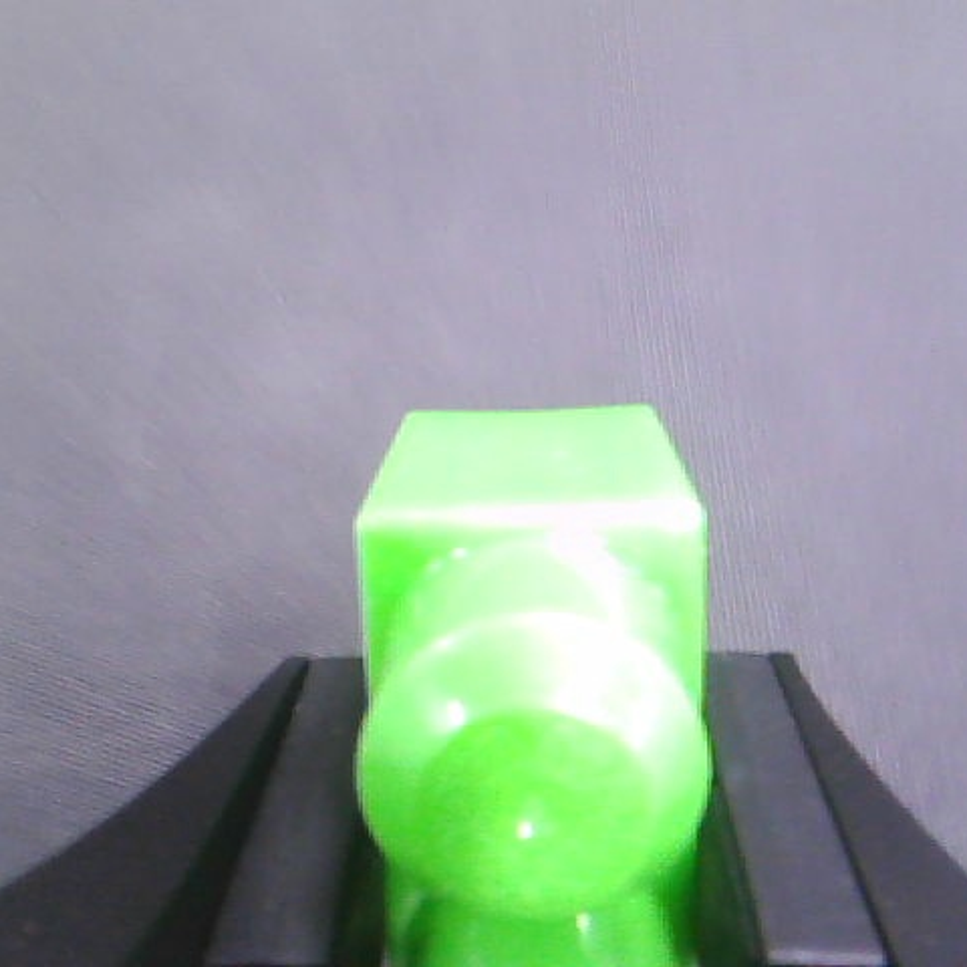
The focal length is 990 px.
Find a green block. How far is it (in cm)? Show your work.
Position in the image: (532, 766)
Endpoints: (370, 689), (701, 686)
Apparent size = √((701 − 370)² + (689 − 686)²) = 331 px
Physical size ≈ 2.8 cm
Distance = focal length × physical size / apparent size = 990 × 2.8 / 331 = 8.4 cm
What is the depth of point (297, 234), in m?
0.350
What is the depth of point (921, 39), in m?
0.454
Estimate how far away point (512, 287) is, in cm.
35.0
